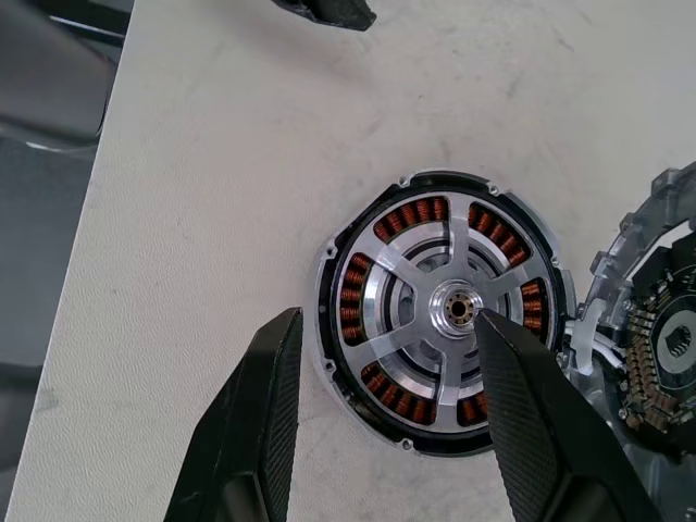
**What's the straight distance from the rotor at pixel x=440, y=310 over to the housing at pixel x=339, y=285? Round it.**
3 cm

**What's the camera depth reading for the housing at pixel x=339, y=285? Round it.**
15 cm

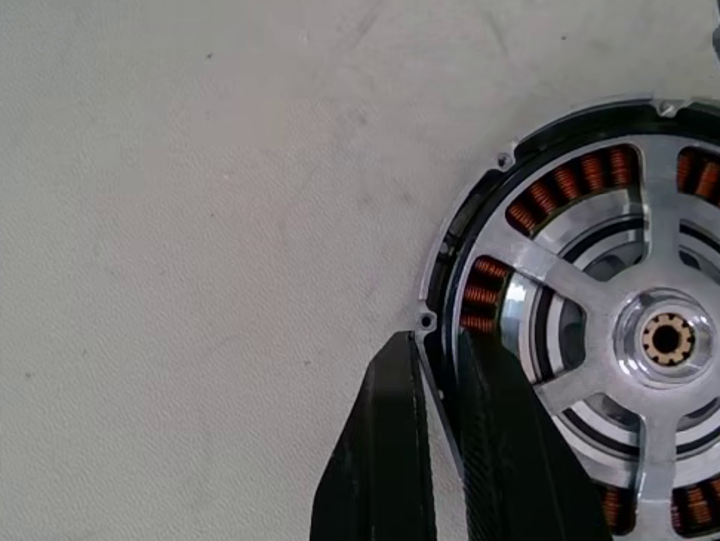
**What's the straight distance from the spoked rotor at pixel x=662, y=343 over to the motor housing at pixel x=578, y=180? Round it.**
3 cm

**What's the camera depth reading for the spoked rotor at pixel x=662, y=343? Round it.**
10 cm

